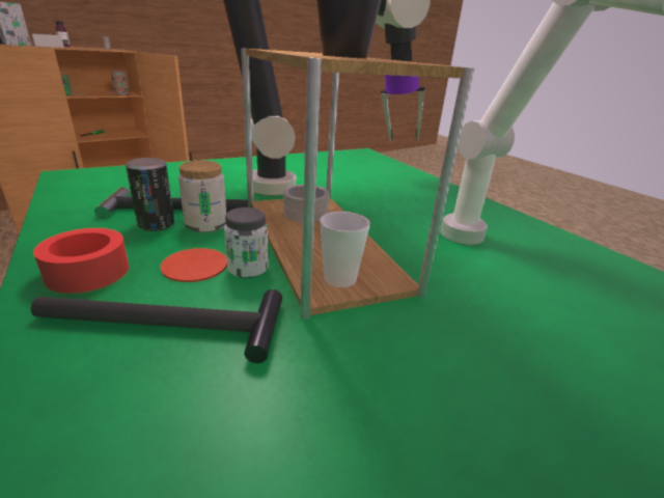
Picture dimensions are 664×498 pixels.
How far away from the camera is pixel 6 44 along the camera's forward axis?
1.628 metres

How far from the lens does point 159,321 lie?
0.457m

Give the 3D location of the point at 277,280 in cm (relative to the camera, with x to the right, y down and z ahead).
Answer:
(-8.3, 4.8, 57.8)

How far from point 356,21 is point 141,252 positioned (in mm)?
478

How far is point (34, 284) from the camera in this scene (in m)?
0.530

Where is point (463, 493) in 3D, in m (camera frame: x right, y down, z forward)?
(0.109, 0.202, 0.313)

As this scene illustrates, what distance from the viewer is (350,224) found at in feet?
1.847

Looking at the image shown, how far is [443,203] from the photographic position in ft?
1.616

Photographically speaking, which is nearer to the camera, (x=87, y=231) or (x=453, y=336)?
(x=453, y=336)

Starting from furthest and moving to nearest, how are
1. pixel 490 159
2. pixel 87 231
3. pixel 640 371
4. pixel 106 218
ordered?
1. pixel 106 218
2. pixel 490 159
3. pixel 87 231
4. pixel 640 371

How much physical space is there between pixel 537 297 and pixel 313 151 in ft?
1.389

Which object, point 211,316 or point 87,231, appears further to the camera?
point 87,231

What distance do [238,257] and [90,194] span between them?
1.657 feet

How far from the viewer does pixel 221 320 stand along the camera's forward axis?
1.496 feet

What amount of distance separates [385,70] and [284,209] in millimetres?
411

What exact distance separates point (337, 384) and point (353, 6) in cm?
44.5

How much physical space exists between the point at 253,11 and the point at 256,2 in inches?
0.78

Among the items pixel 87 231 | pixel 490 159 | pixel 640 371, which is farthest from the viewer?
pixel 490 159

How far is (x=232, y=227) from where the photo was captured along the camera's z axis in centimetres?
53.8

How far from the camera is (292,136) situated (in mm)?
857

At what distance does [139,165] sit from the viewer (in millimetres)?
645

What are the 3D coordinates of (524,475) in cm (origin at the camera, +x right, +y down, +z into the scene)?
(16.8, 19.8, 32.9)
